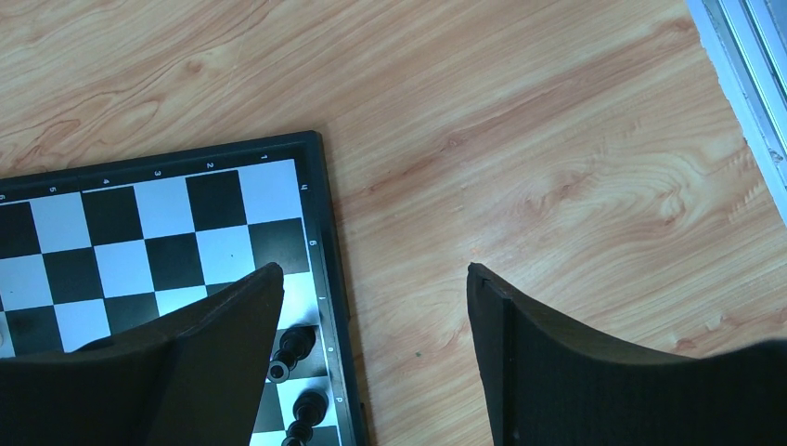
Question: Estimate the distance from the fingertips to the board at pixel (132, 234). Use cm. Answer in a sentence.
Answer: The gap is 16.7 centimetres.

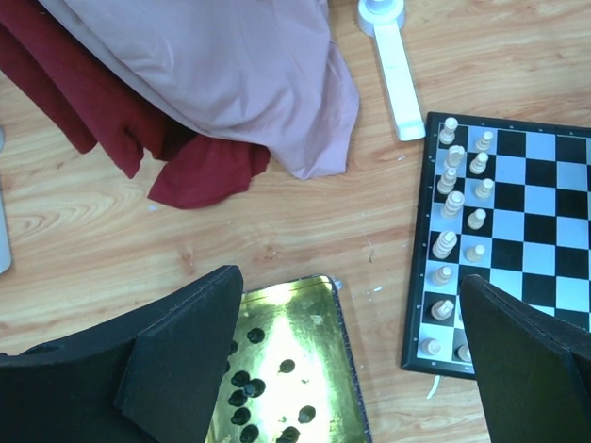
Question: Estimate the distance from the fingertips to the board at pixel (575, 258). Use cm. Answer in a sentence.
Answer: The gap is 34.1 centimetres.

